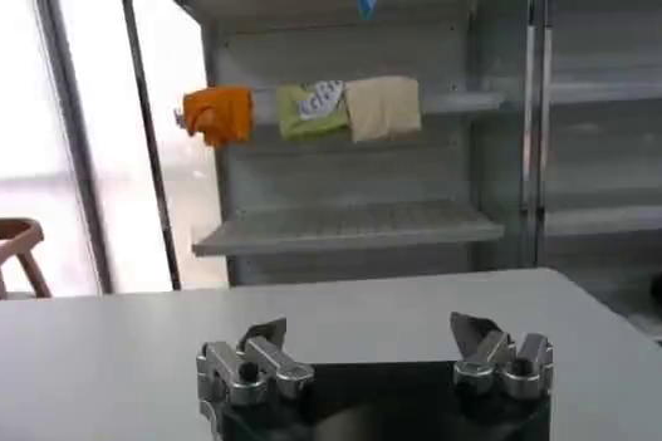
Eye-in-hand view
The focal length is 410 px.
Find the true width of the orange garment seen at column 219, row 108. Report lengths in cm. ~18.1 cm.
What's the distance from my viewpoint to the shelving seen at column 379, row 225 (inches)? ~49.1 in.
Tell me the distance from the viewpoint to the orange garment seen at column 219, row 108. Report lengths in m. ~1.075 m.
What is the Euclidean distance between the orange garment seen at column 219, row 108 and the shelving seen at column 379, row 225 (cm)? ~55.4 cm.
